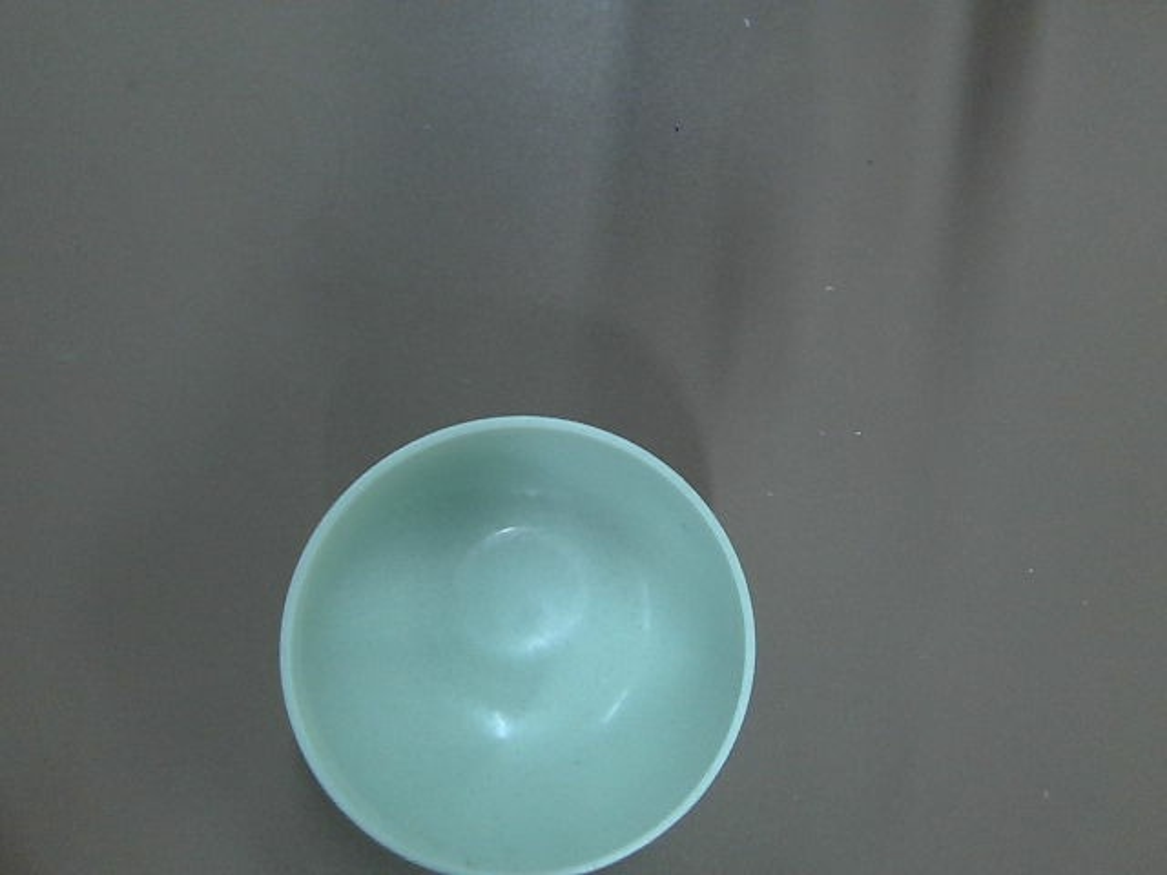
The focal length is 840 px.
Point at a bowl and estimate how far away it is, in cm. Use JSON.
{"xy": [516, 637], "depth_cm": 29.1}
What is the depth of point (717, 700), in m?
0.253
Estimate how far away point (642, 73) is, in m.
0.292
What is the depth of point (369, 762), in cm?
25.6
